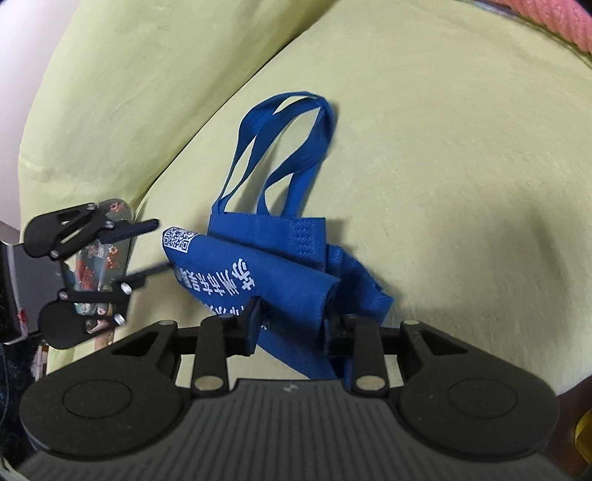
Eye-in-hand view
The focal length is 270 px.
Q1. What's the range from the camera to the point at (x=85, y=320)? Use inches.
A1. 7.0 inches

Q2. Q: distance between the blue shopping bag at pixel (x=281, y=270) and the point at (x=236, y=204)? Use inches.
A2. 6.4 inches

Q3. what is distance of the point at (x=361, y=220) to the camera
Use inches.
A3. 6.9 inches

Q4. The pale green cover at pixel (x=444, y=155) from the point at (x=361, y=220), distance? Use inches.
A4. 2.8 inches

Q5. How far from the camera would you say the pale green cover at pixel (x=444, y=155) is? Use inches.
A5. 5.9 inches

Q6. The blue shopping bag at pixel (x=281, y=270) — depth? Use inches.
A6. 5.5 inches

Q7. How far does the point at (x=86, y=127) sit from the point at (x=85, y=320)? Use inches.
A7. 19.5 inches

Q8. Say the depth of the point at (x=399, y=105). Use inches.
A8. 7.4 inches

